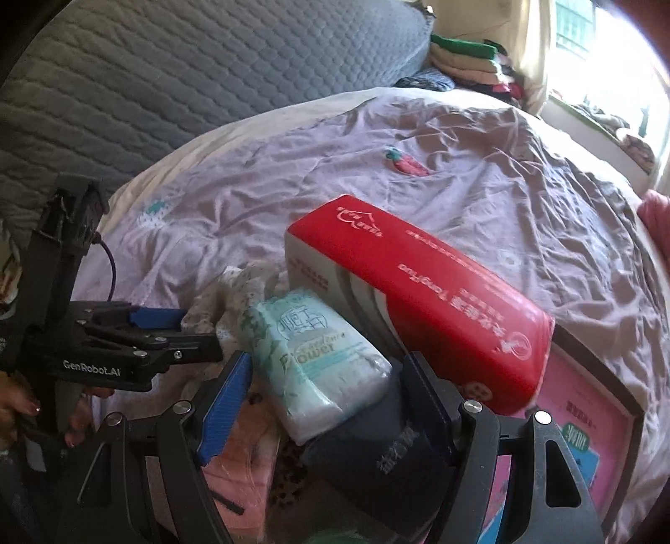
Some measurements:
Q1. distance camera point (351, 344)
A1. 11.6 centimetres

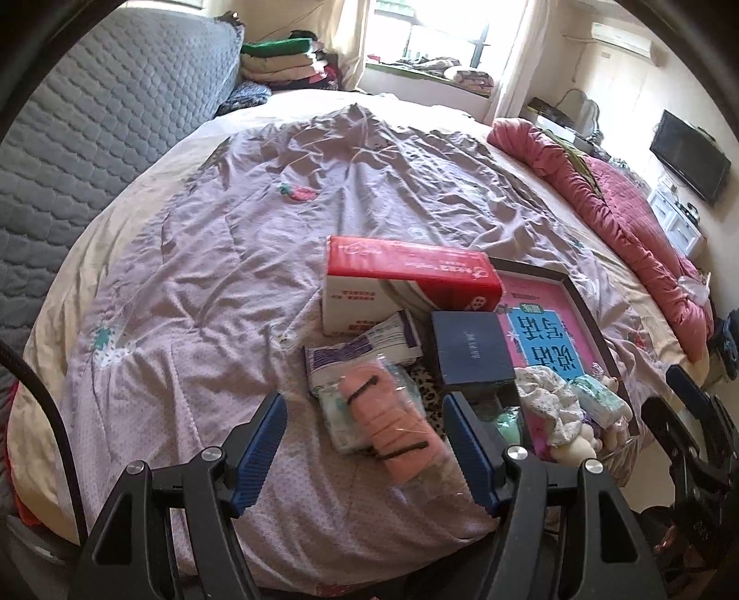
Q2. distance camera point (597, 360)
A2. 33.0 centimetres

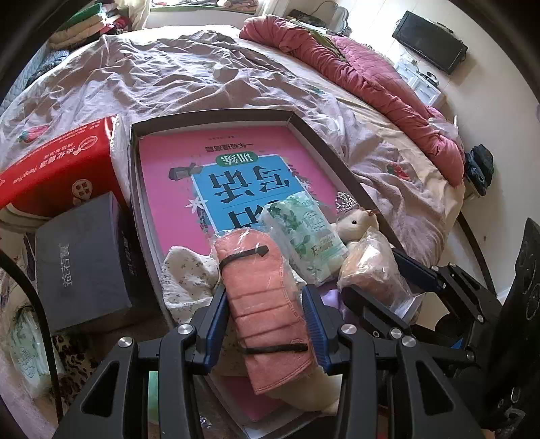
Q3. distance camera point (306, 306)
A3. 10.3 centimetres

